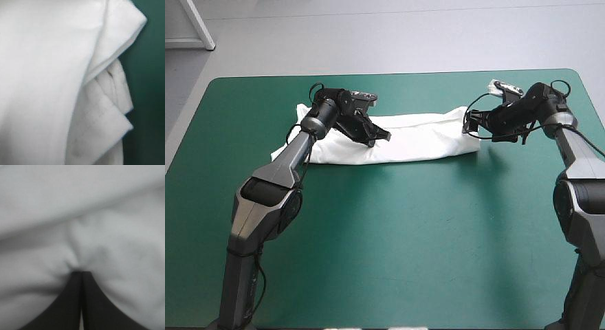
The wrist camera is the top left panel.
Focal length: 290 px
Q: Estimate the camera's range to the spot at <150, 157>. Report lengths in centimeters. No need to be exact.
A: 16 centimeters.
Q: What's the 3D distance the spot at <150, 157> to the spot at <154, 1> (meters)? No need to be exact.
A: 0.09 meters.
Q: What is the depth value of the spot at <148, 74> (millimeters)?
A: 158 millimeters.
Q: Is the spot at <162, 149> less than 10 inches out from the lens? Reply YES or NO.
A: YES.
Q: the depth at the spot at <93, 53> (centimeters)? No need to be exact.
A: 14 centimeters.
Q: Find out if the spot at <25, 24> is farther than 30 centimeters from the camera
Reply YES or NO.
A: NO.
